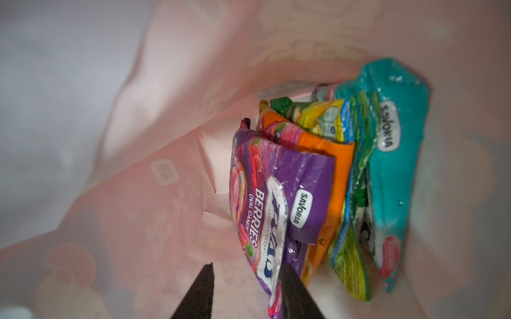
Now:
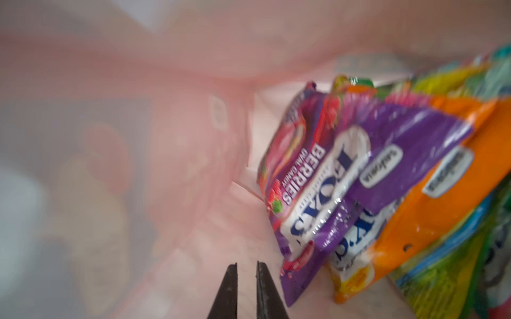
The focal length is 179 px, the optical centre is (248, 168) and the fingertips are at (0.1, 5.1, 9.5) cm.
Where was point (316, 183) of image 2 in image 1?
[267, 224]
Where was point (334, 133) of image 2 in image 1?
[264, 178]
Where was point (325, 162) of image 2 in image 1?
[267, 204]
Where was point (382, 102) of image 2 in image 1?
[282, 150]
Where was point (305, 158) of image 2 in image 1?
[254, 201]
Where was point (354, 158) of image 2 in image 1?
[279, 205]
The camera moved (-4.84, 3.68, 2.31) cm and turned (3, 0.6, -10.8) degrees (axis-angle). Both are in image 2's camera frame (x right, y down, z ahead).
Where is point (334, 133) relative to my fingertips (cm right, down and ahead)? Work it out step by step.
Match in image 1: (264, 178)
Lens distortion: small
With the camera's turn undone = (264, 178) rotated by (-3, -0.6, 10.8) degrees = (259, 190)
Parallax in x = 259 − 334 = -75 px
Pixels from centre = 259 − 248 = 11 px
Depth = (focal length × move right − pixels from centre × move ahead) ÷ parallax = (179 × (-4.84) − 11 × 2.31) ÷ (-75) = (-866.36 − 25.41) ÷ (-75) = -891.77 ÷ (-75) = 11.9 cm
Right of the camera ≈ 5.8 cm
Down from the camera ≈ -2.2 cm
Offset = (right, down, depth) − fingertips = (5.8, -2.2, 11.9) − (0.1, 5.1, 9.5) = (5.7, -7.3, 2.4) cm
Between the fingers? no
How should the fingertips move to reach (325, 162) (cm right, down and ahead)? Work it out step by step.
Match in image 1: (267, 204)
Lens distortion: small
With the camera's turn undone = (267, 204) rotated by (-3, -0.6, 10.8) degrees = (257, 217)
Parallax in x = 257 − 325 = -68 px
Pixels from centre = 257 − 248 = 9 px
Depth = (focal length × move right − pixels from centre × move ahead) ÷ parallax = (179 × (-4.84) − 9 × 2.31) ÷ (-68) = (-866.36 − 20.79) ÷ (-68) = -887.15 ÷ (-68) = 13.0 cm
Right of the camera = (x − centre x) × depth ÷ focal length = (325 − 248) × 13.0 ÷ 179 = 5.6 cm
Down from the camera = (y − centre y) × depth ÷ focal length = (162 − 168) × 13.0 ÷ 179 = -0.4 cm
Offset = (right, down, depth) − fingertips = (5.6, -0.4, 13.0) − (0.1, 5.1, 9.5) = (5.5, -5.5, 3.5) cm
Between the fingers? no
